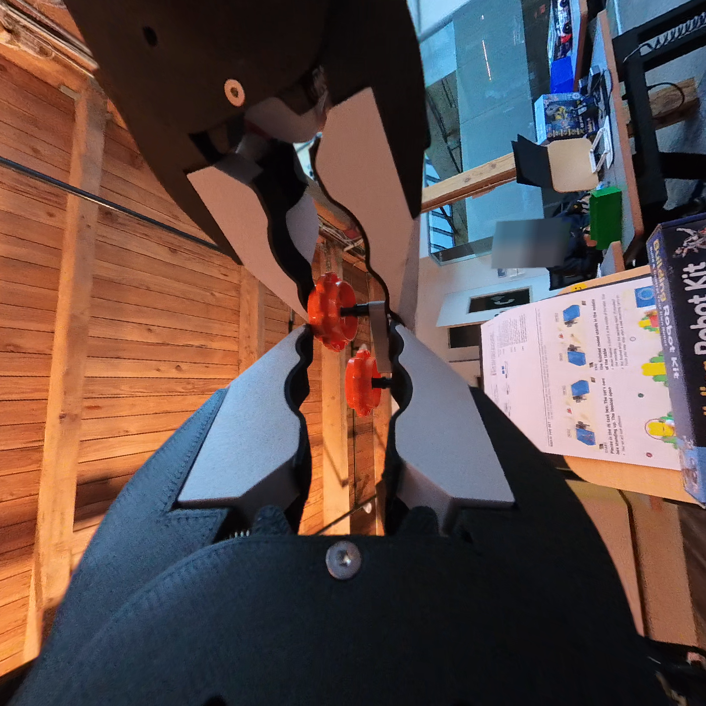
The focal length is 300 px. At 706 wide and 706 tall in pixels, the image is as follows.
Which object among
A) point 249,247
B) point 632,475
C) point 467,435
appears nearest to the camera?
point 467,435

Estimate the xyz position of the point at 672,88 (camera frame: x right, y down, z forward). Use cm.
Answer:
(227.3, -188.1, 210.5)

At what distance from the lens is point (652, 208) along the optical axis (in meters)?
1.382

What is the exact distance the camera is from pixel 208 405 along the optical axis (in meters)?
0.087

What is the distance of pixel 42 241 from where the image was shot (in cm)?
172.6

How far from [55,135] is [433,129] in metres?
4.832

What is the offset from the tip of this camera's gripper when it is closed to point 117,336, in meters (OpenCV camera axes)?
(-1.579, -0.098, 1.838)

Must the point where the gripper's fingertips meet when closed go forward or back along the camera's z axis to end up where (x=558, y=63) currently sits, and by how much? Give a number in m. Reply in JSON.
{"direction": "forward", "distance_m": 1.777}

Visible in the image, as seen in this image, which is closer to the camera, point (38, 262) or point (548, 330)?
point (548, 330)

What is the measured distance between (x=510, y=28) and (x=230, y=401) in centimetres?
649.8

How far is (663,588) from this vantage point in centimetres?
385.5

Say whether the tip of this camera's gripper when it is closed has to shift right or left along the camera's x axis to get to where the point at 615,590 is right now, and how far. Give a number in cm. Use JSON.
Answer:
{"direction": "right", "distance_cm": 4.4}

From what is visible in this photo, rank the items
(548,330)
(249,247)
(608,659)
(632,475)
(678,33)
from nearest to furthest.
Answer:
(608,659) < (249,247) < (632,475) < (548,330) < (678,33)

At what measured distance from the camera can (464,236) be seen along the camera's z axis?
453.6 centimetres

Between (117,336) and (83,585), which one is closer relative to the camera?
(83,585)

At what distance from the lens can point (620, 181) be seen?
57.19 inches

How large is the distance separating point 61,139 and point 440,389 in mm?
2868

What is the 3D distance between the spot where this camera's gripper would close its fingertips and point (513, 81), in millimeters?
5863

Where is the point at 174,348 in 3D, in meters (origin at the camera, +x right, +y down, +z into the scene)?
(-1.382, -0.036, 2.288)

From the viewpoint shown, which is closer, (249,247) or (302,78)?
(302,78)

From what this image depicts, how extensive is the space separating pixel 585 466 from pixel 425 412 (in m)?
0.573

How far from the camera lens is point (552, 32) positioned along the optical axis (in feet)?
6.496

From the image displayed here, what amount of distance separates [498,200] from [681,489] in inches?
174.57

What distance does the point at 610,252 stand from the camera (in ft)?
4.639

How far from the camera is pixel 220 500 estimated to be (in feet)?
0.207

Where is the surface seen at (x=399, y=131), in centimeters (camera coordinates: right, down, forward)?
(1.4, -6.5, 8.7)

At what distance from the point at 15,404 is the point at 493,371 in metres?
2.322
